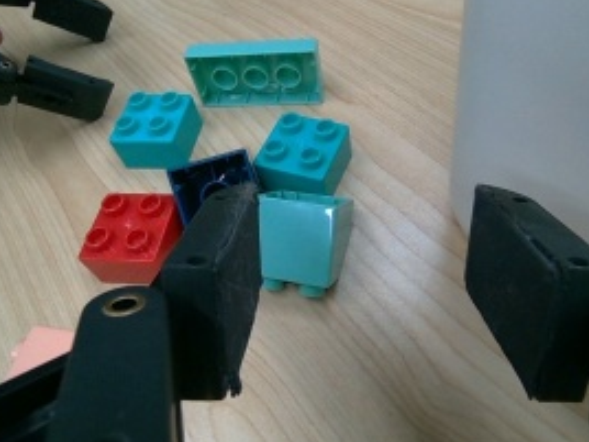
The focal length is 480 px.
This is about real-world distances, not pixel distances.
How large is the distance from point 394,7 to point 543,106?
20.5 cm

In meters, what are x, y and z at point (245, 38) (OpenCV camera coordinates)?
(-0.029, -0.109, 0.284)

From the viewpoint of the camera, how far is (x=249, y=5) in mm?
305

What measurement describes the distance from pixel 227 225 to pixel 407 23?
0.227m

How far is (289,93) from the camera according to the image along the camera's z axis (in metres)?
0.244

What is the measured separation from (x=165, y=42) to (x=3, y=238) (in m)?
0.147

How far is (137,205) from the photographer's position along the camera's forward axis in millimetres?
195

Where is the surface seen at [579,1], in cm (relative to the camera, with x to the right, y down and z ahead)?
(5.0, -3.9, 7.9)

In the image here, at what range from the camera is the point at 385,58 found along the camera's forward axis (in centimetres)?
25.3

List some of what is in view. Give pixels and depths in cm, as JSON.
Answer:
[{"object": "teal brick", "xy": [304, 240], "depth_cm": 16.6}]

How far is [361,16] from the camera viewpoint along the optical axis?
0.278m

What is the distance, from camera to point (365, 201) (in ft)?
0.659

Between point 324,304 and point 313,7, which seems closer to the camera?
point 324,304

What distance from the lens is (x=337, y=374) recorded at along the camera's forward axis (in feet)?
0.530

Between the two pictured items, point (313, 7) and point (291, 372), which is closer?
point (291, 372)

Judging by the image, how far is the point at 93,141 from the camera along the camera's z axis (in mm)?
252

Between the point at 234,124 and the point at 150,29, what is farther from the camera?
the point at 150,29

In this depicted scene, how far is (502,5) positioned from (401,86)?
0.144 metres
